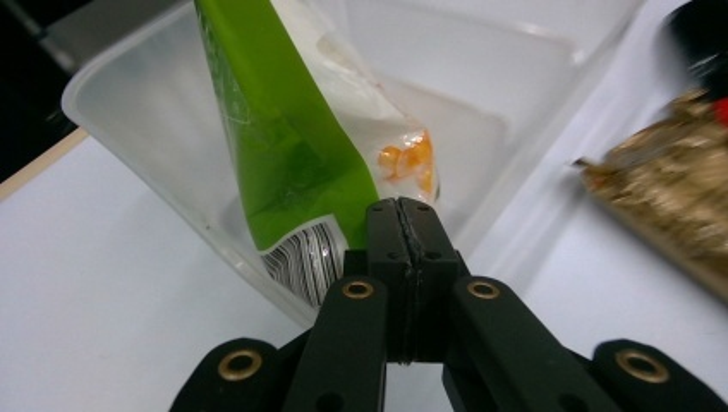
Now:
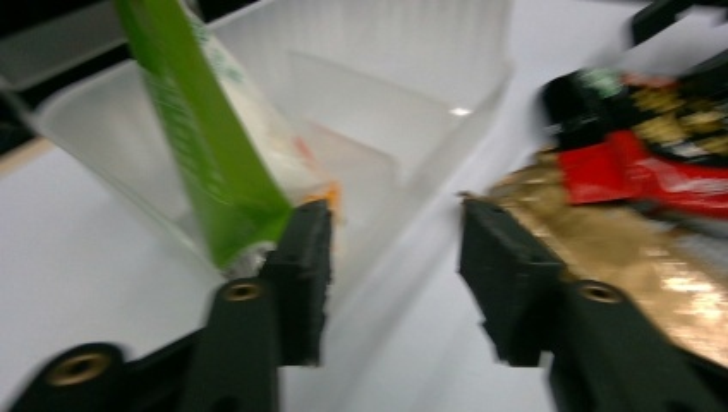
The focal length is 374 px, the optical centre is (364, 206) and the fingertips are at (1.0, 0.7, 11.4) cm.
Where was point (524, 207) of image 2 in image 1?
[668, 180]
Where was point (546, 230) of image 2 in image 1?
[709, 210]
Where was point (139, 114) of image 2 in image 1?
[182, 83]
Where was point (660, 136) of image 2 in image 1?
out of view
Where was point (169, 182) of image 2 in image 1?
[219, 163]
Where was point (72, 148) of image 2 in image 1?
[104, 134]
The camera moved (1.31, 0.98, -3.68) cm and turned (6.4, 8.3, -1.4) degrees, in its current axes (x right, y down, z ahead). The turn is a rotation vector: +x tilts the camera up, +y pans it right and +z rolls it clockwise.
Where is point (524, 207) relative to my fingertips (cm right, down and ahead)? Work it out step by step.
Match in image 1: (668, 180)
Lens distortion: small
Without the rotation = (668, 180) rotated by (-6.4, -8.3, 1.4) degrees = (587, 228)
Parallax in x = 587 - 524 = 63 px
Pixels from centre = 587 - 364 = 223 px
Depth = (focal length × move right - pixels from centre × move ahead) / parallax = (374 × 1.31 - 223 × (-3.68)) / 63 = (489.94 - (-820.64)) / 63 = 1310.58 / 63 = 20.8 cm
Right of the camera = (x - centre x) × depth / focal length = (524 - 364) × 20.8 / 374 = 8.9 cm
Down from the camera = (y - centre y) × depth / focal length = (207 - 206) × 20.8 / 374 = 0.1 cm
Offset = (right, down, depth) - fingertips = (8.9, 0.1, 20.8) - (1.0, 0.7, 11.4) = (7.9, -0.6, 9.4) cm
Would the fingertips close on that exact spot? no
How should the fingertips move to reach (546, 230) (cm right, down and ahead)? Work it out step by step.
Match in image 1: (709, 210)
Lens distortion: small
Without the rotation = (709, 210) rotated by (-6.4, -8.3, 1.4) degrees = (622, 256)
Parallax in x = 622 - 546 = 76 px
Pixels from centre = 622 - 364 = 258 px
Depth = (focal length × move right - pixels from centre × move ahead) / parallax = (374 × 1.31 - 258 × (-3.68)) / 76 = (489.94 - (-949.44)) / 76 = 1439.38 / 76 = 18.9 cm
Right of the camera = (x - centre x) × depth / focal length = (546 - 364) × 18.9 / 374 = 9.2 cm
Down from the camera = (y - centre y) × depth / focal length = (230 - 206) × 18.9 / 374 = 1.2 cm
Offset = (right, down, depth) - fingertips = (9.2, 1.2, 18.9) - (1.0, 0.7, 11.4) = (8.2, 0.5, 7.5) cm
Would the fingertips close on that exact spot? no
